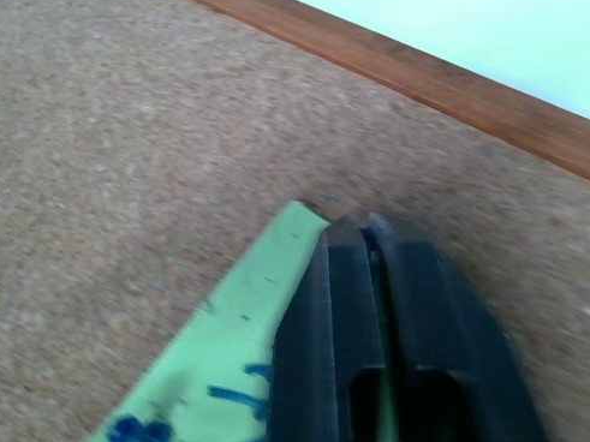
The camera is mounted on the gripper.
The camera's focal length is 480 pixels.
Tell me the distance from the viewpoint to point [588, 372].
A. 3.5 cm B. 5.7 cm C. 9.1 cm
C
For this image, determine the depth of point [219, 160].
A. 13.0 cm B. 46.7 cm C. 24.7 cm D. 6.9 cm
A
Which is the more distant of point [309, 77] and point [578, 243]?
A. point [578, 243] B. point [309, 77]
B
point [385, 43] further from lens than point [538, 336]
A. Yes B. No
A
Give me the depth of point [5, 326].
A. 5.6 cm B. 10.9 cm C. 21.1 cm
B
